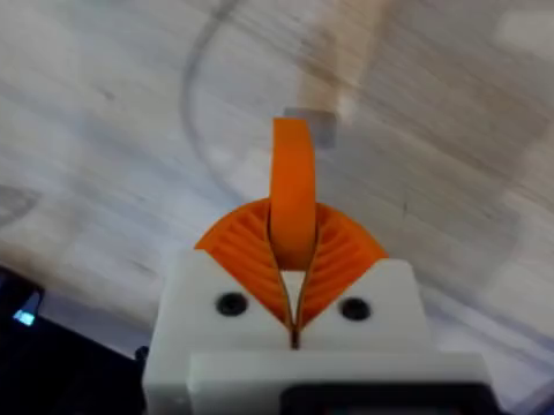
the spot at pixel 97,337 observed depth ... 38.8 cm
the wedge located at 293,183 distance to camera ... 18.2 cm
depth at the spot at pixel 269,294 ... 15.7 cm
